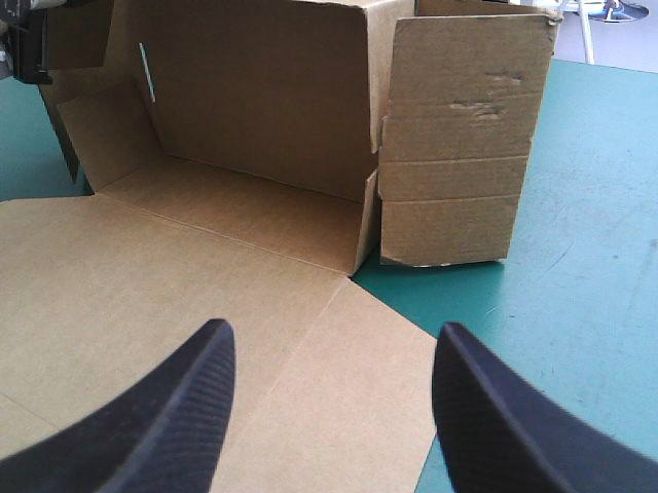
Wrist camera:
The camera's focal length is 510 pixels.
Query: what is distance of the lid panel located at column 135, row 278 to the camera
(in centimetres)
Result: 40.2 centimetres.
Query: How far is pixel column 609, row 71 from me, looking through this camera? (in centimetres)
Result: 66.3 centimetres.
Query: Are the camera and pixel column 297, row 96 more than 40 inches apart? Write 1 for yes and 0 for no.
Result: 0
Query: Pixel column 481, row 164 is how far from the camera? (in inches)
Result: 13.9 inches.
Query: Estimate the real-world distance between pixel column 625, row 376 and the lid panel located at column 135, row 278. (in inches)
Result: 13.7 inches.
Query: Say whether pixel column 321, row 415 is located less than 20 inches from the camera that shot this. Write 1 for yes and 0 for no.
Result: 1
